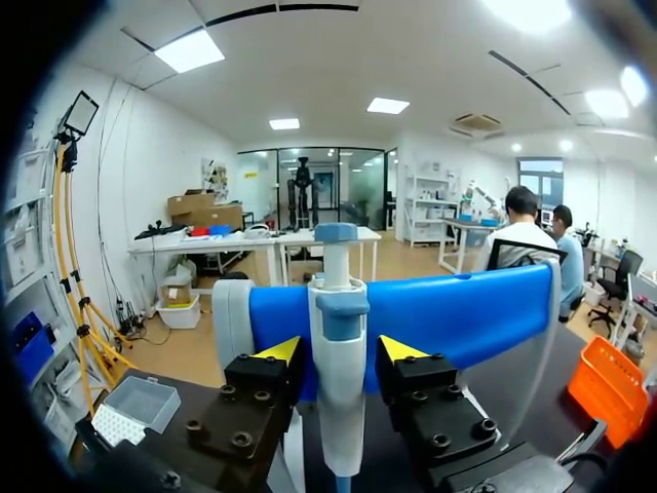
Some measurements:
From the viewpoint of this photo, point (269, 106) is 2.888 m away.
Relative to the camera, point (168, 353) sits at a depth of 1.192 m.
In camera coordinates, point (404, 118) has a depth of 3.458 m.
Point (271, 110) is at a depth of 3.087 m.
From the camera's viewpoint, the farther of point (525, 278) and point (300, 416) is point (300, 416).
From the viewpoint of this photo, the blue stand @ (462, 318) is 0.119 m away.
